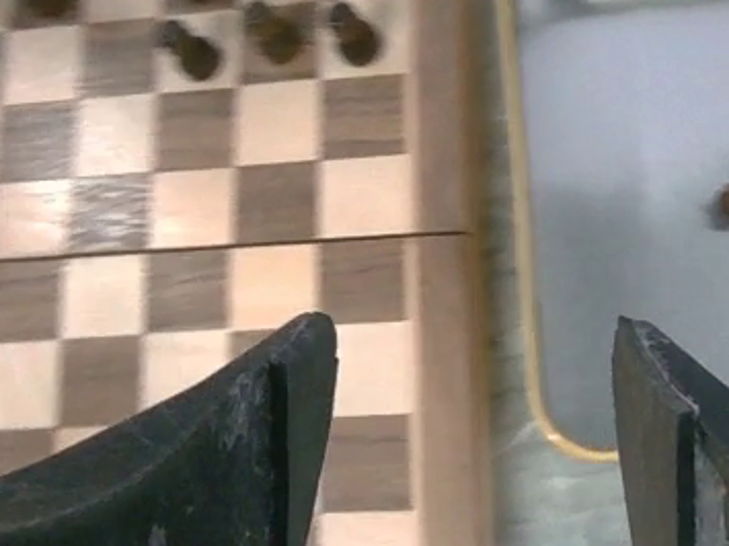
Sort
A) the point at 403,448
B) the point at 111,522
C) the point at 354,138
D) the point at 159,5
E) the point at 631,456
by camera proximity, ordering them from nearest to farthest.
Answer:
the point at 111,522, the point at 631,456, the point at 403,448, the point at 354,138, the point at 159,5

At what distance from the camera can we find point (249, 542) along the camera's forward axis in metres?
0.11

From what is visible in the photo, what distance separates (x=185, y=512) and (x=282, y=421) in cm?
3.8

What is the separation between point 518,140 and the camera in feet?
0.87

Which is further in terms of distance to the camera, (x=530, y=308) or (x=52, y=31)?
(x=52, y=31)

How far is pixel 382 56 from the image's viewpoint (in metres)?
0.31

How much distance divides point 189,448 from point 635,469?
2.44 inches

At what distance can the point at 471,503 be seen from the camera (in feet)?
0.92

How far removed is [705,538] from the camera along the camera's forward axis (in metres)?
0.08

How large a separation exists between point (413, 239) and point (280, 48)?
8.3 centimetres

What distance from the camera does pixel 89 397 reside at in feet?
1.06

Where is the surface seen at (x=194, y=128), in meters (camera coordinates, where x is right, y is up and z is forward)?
(-0.059, 0.052, 0.328)

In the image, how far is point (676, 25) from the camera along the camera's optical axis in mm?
309

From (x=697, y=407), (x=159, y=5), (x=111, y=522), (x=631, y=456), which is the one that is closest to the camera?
(x=111, y=522)

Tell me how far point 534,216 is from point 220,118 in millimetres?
117

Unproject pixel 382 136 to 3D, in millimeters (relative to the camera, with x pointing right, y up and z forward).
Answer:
(7, 47, 308)

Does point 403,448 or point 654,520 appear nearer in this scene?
point 654,520

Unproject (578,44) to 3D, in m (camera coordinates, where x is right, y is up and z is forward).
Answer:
(0.079, 0.084, 0.317)

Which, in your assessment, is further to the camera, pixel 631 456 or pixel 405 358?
pixel 405 358

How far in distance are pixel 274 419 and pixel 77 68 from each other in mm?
255

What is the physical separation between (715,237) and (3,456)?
25.5 cm

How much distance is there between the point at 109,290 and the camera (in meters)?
0.33

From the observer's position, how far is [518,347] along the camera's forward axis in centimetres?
30.6
